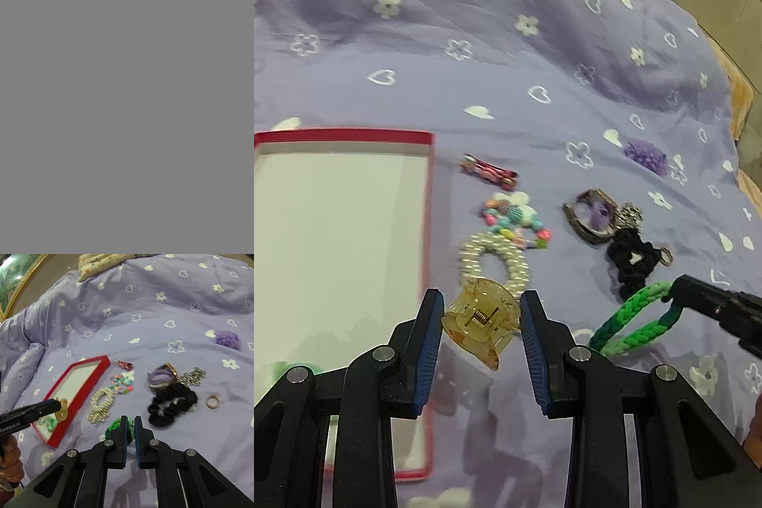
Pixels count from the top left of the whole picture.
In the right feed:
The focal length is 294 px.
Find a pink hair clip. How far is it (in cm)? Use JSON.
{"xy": [489, 171], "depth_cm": 29.0}
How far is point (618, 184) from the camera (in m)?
0.356
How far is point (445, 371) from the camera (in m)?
0.170
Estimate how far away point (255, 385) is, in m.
0.127
